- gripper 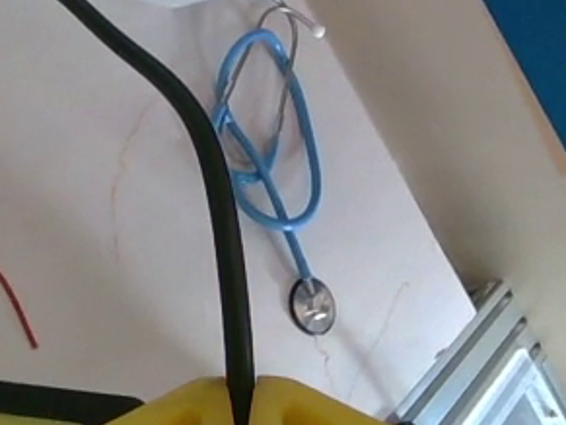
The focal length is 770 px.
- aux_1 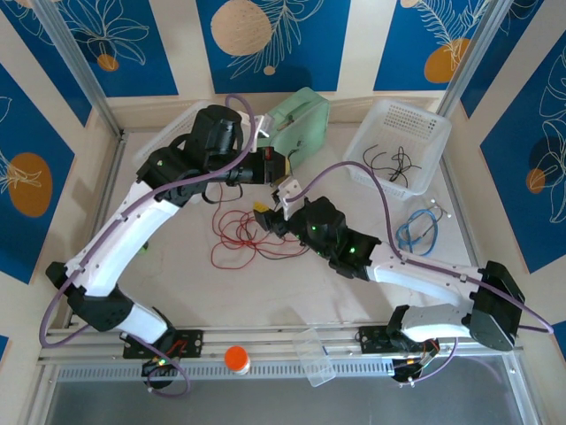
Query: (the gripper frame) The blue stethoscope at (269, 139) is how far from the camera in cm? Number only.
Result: 64
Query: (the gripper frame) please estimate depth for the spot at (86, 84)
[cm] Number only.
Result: 54
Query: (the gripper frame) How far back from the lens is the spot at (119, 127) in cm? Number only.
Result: 55
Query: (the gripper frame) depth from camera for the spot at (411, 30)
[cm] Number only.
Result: 74
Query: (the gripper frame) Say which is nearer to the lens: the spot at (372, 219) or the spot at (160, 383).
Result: spot at (160, 383)
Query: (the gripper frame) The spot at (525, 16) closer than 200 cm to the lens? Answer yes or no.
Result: Yes
